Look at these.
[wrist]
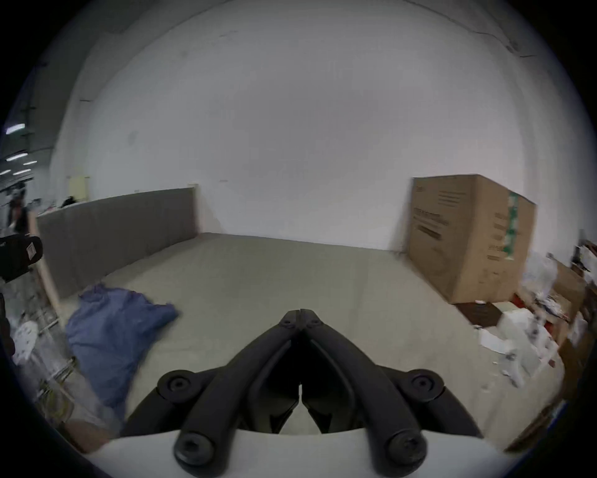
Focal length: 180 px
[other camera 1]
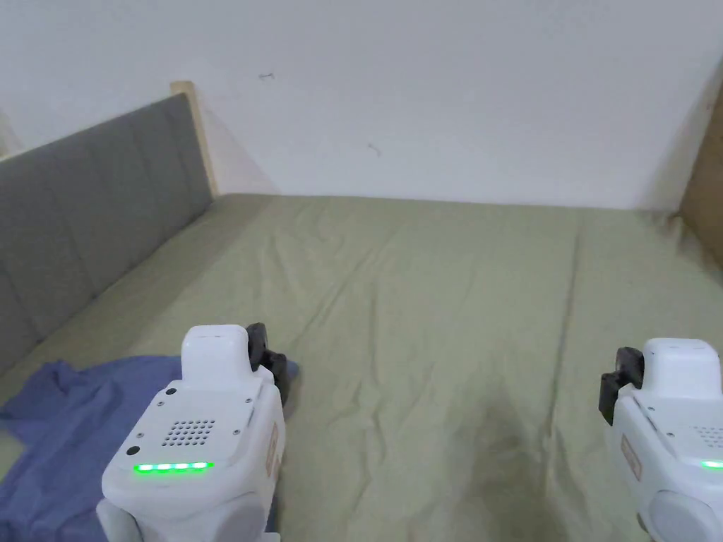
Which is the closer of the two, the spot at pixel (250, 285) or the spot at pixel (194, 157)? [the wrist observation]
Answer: the spot at pixel (250, 285)
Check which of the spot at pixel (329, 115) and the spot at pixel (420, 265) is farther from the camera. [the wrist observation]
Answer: the spot at pixel (329, 115)
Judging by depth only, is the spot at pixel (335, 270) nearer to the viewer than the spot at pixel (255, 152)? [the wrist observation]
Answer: yes
